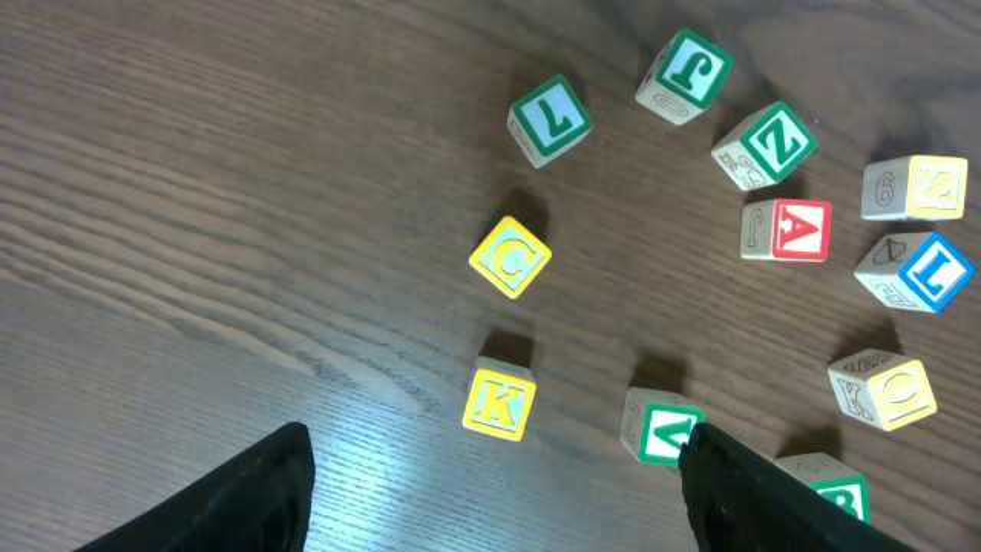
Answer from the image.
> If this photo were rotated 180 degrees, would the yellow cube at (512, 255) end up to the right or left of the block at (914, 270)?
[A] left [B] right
[B]
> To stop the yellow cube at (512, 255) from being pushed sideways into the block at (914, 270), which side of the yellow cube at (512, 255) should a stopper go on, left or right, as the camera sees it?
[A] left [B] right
[B]
